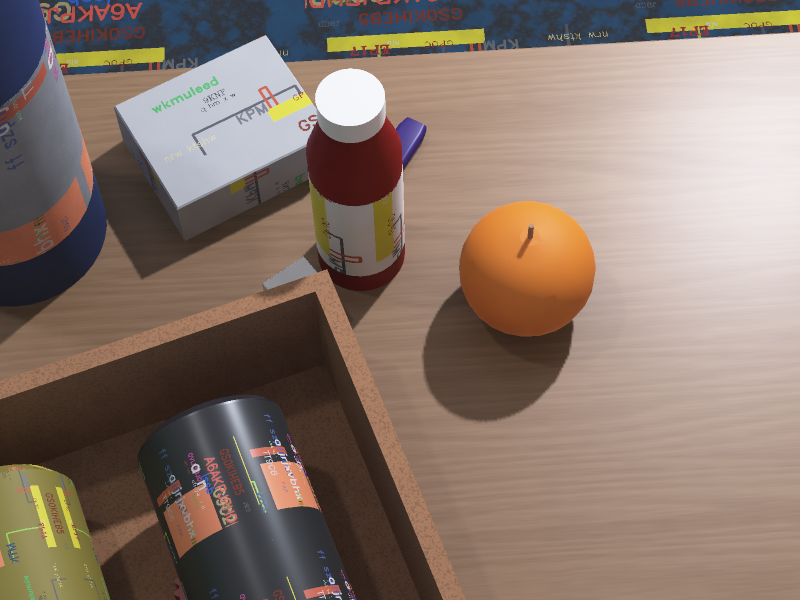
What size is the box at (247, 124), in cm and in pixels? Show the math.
Real size ≈ 8.9 cm
Endpoints: (145, 175), (306, 96)
Apparent size = √((306 - 145)² + (175 - 96)²) = 179 px
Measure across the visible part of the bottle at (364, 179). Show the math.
Real size ≈ 4.2 cm
Endpoints: (309, 182), (402, 177)
Apparent size = √((402 - 309)² + (182 - 177)²) = 93 px
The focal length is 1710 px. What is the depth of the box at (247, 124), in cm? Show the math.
Depth = focal length × real size / apparent size = 1710 × 8.9 / 179 = 85.0 cm
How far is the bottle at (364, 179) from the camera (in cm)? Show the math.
Depth = focal length × real size / apparent size = 1710 × 4.2 / 93 = 77.2 cm
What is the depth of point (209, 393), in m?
0.802
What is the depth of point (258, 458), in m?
0.713
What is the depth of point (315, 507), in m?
0.722
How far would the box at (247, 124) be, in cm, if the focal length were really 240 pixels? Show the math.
Depth = focal length × real size / apparent size = 240 × 8.9 / 179 = 11.9 cm
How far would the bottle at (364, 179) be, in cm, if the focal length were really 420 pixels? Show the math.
Depth = focal length × real size / apparent size = 420 × 4.2 / 93 = 19.0 cm
